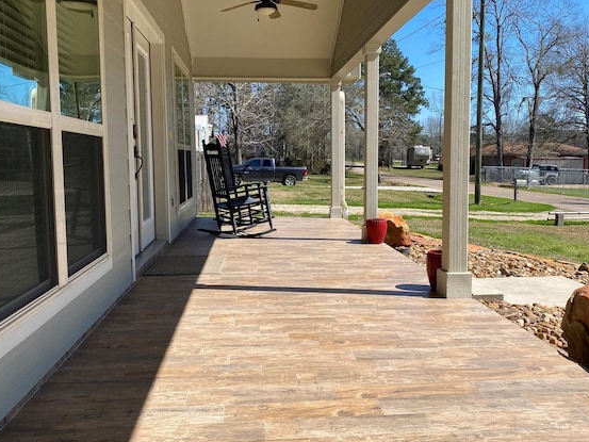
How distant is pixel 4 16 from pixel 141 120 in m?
2.88

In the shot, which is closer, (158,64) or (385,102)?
(158,64)

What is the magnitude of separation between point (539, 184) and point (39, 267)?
2379cm

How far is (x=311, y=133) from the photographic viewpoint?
77.4 feet

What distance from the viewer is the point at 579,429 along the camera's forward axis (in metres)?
1.70

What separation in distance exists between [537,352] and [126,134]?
2824mm

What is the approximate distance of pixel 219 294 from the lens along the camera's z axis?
3.53 meters

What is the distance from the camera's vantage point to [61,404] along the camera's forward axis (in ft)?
6.32

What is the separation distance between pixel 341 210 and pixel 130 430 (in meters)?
6.49

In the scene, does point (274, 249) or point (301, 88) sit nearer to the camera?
point (274, 249)

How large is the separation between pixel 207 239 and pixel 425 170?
36865 millimetres

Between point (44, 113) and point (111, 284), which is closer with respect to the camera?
point (44, 113)

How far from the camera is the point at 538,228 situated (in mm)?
9664

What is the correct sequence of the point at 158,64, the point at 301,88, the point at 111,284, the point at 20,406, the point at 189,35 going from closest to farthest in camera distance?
the point at 20,406, the point at 111,284, the point at 158,64, the point at 189,35, the point at 301,88

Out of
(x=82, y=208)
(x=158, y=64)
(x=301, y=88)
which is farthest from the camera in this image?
(x=301, y=88)

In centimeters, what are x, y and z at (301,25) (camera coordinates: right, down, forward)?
(11, -274, 694)

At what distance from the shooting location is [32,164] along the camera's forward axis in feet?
6.50

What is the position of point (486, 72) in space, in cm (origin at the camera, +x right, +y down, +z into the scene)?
(909, -702, 2328)

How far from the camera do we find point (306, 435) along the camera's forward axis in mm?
1696

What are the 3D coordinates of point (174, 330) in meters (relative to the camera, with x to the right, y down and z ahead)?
(-0.66, 0.60, 2.77)

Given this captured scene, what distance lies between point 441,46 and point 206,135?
9708 millimetres

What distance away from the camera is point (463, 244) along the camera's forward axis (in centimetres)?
344

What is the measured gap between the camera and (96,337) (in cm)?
265
